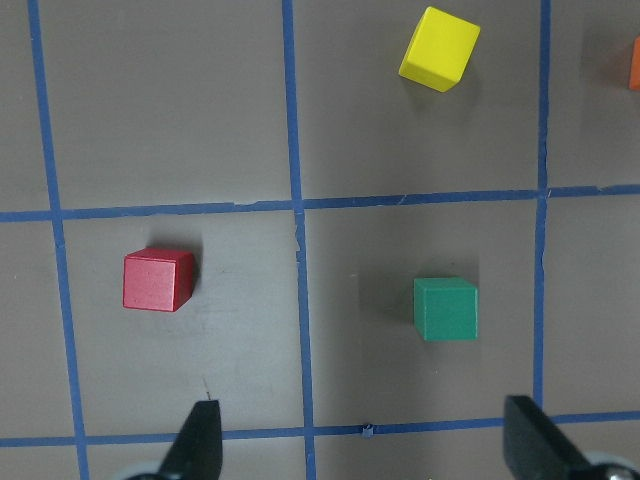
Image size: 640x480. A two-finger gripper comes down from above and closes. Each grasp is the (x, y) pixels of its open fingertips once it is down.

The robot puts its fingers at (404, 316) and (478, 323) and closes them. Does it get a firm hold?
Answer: Yes

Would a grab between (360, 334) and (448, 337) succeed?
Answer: No

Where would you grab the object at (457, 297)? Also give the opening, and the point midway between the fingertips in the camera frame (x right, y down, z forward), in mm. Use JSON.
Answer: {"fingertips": [[429, 345], [451, 266]], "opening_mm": 81, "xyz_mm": [115, 63, 453]}

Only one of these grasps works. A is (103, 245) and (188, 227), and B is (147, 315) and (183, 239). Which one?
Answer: B

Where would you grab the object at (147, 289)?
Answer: [[128, 246], [196, 306]]

